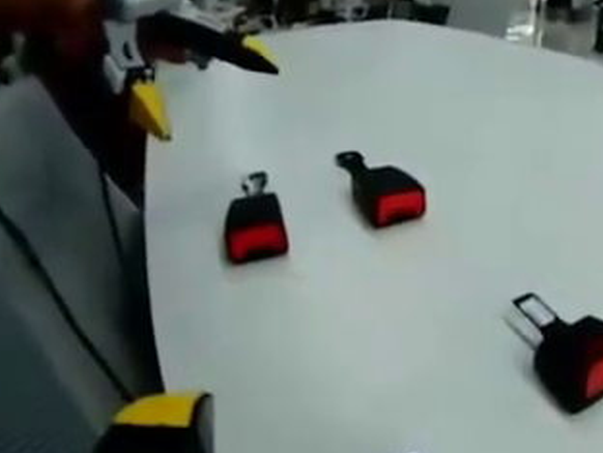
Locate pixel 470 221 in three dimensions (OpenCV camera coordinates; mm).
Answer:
(148, -4, 339)

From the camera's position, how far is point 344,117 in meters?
0.592

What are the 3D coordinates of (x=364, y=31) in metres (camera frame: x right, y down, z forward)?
(0.197, -0.710, 1.373)

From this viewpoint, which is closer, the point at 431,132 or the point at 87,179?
the point at 87,179

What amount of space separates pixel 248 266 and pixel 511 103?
536mm

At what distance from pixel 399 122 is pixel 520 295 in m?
0.357

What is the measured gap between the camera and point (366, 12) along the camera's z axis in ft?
16.432

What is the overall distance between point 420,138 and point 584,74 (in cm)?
67.0

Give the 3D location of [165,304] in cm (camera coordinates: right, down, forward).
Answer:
(-10.8, 5.9, 30.2)

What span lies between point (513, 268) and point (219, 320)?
8.76 inches

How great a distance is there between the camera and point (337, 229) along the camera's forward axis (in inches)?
13.99

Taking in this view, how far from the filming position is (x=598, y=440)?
0.156 metres

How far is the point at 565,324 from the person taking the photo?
198 mm

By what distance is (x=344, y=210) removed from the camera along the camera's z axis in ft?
1.244

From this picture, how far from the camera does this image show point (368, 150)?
48.6cm

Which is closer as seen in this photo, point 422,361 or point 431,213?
point 422,361

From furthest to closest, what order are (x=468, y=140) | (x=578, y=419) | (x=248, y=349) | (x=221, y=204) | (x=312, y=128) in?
(x=312, y=128) → (x=468, y=140) → (x=221, y=204) → (x=248, y=349) → (x=578, y=419)

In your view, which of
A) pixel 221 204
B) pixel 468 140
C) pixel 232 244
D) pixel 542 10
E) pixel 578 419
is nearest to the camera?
pixel 578 419

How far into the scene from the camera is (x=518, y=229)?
0.321 m

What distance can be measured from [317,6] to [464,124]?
17.819ft

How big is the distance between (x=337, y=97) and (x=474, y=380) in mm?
561

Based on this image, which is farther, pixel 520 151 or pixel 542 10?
pixel 542 10

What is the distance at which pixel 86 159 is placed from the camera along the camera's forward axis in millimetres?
375
